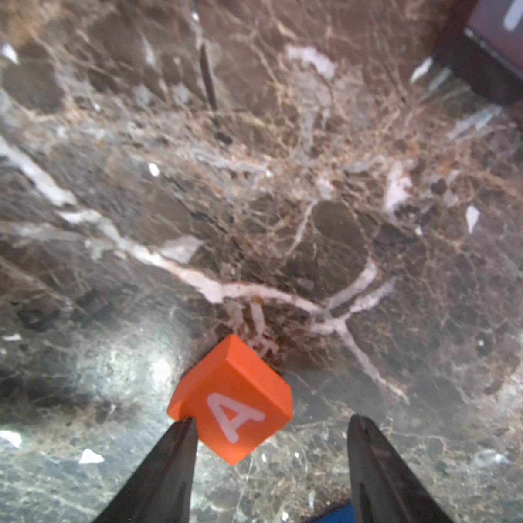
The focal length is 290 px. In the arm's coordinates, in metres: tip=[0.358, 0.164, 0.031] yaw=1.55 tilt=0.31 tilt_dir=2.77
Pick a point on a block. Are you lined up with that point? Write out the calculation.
Block: at (231, 398)
Where the gripper would land: (269, 431)
Gap right in the image: about -0.012 m
Gap up in the image: about 0.012 m
Image right, in the arm's axes = (cos(yaw), sin(yaw)) = (cos(1.55), sin(1.55)) = (0.021, 1.000)
Image up, in the arm's axes = (-sin(yaw), cos(yaw)) = (-1.000, 0.021)
Move = gap right * image right + gap up * image up = -0.012 * (0.021, 1.000) + 0.012 * (-1.000, 0.021) = (-0.012, -0.012) m
New position = tip + move = (0.358, 0.164) + (-0.012, -0.012) = (0.346, 0.152) m
Length of the move = sqrt((-0.012)^2 + (-0.012)^2) = 0.017 m
Lined up (within 0.02 m)? 0.017 < 0.02, so yes
